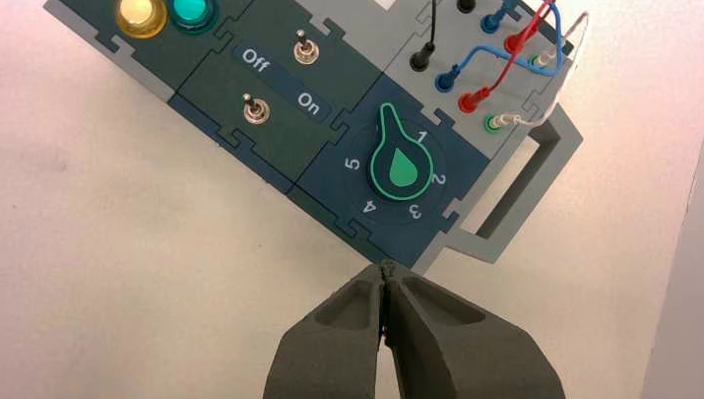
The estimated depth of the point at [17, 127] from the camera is 35.4 centimeters.
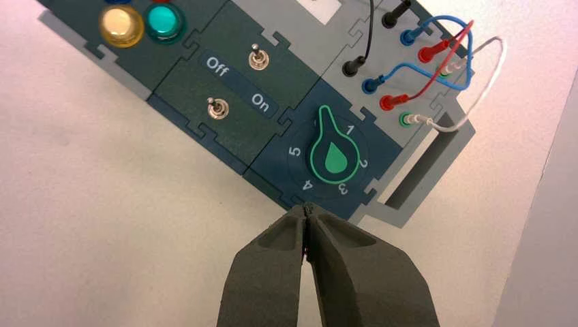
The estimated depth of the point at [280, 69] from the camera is 25.0 centimeters.
